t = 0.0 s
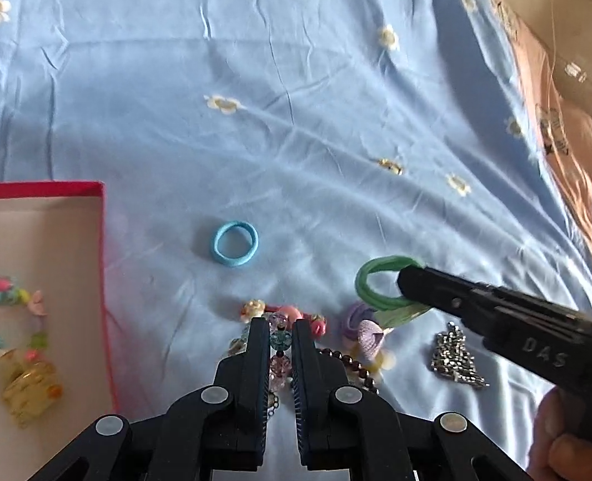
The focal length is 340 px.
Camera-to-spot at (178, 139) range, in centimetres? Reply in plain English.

In this image, the depth of the spot at (178, 139) is roughly 30.2cm.

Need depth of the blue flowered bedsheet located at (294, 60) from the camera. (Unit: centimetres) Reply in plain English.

Seen from the camera, the blue flowered bedsheet located at (294, 60) lies at a depth of 43.6cm.

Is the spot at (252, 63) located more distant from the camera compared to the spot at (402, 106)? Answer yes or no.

No

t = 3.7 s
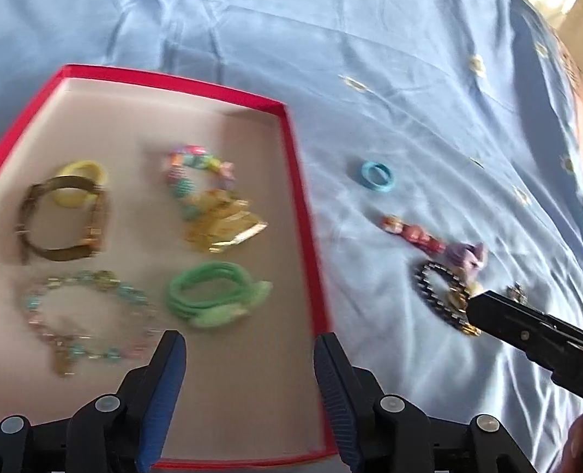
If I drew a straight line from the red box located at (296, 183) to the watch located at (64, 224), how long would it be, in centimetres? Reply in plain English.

The segment joining the red box located at (296, 183) and the watch located at (64, 224) has a length of 16.0cm.

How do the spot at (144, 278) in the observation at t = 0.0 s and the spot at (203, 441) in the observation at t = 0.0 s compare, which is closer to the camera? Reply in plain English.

Checking the spot at (144, 278) in the observation at t = 0.0 s against the spot at (203, 441) in the observation at t = 0.0 s, the one with less depth is the spot at (203, 441) in the observation at t = 0.0 s.

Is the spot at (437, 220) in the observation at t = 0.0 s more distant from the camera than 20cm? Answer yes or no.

Yes

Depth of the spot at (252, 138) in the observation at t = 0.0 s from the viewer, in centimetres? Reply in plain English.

The spot at (252, 138) in the observation at t = 0.0 s has a depth from the camera of 34.2cm.

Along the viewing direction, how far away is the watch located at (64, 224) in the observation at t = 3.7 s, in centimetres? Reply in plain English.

The image puts the watch located at (64, 224) in the observation at t = 3.7 s at a depth of 16.9cm.

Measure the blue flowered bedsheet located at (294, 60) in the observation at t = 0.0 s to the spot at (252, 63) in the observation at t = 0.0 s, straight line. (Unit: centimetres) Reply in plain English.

The real-world distance between the blue flowered bedsheet located at (294, 60) in the observation at t = 0.0 s and the spot at (252, 63) in the observation at t = 0.0 s is approximately 6.7cm.

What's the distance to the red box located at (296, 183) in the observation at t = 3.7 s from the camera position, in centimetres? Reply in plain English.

The red box located at (296, 183) in the observation at t = 3.7 s has a depth from the camera of 24.1cm.

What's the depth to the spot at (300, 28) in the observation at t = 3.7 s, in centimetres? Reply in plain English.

Measured from the camera, the spot at (300, 28) in the observation at t = 3.7 s is 43.7cm away.

